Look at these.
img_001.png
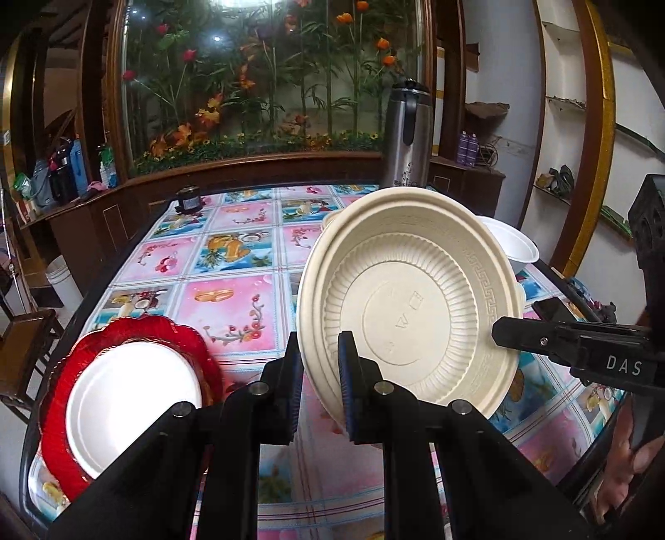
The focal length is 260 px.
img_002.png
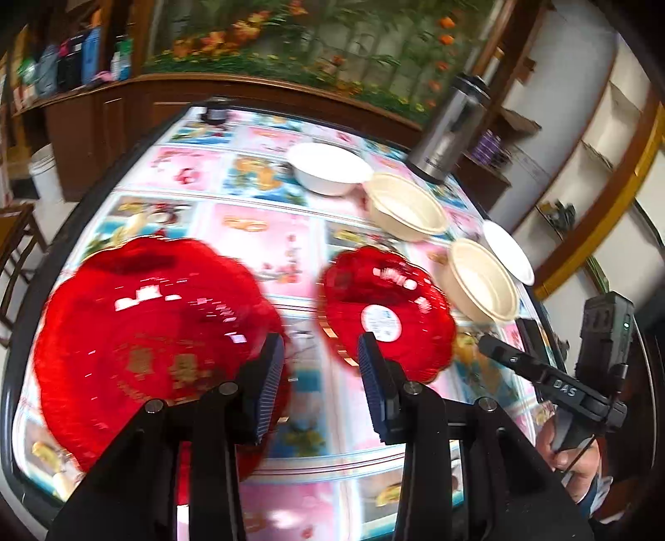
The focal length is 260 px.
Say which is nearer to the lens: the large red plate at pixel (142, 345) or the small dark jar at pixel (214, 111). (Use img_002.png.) the large red plate
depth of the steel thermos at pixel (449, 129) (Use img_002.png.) around 46.5 centimetres
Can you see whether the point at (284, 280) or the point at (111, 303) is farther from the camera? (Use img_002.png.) the point at (284, 280)
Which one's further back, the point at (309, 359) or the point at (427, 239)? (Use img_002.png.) the point at (427, 239)
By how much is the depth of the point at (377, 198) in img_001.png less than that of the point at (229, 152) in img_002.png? 25.6 centimetres
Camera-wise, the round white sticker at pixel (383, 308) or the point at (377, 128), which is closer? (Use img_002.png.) the round white sticker at pixel (383, 308)
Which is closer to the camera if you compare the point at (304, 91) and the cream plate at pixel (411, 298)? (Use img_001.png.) the cream plate at pixel (411, 298)
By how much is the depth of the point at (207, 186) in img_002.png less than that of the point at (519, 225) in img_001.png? 77.1 centimetres
